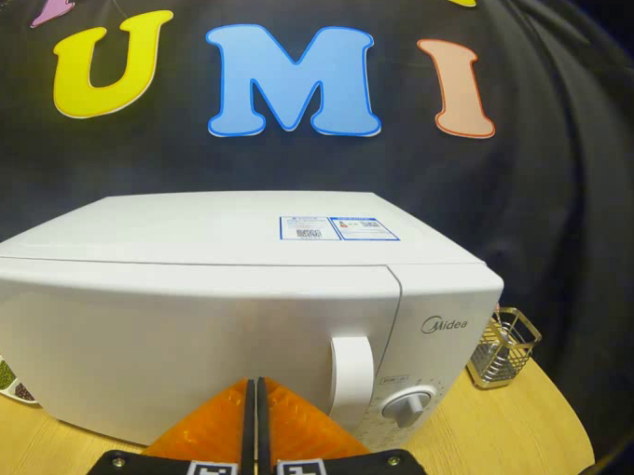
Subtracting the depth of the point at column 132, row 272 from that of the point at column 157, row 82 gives 36 centimeters.
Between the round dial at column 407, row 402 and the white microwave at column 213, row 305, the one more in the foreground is the white microwave.
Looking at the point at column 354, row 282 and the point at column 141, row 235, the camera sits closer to the point at column 354, row 282.
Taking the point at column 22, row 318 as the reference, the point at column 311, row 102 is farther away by 42 centimeters.
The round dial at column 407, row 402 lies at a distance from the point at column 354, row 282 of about 11 centimeters.
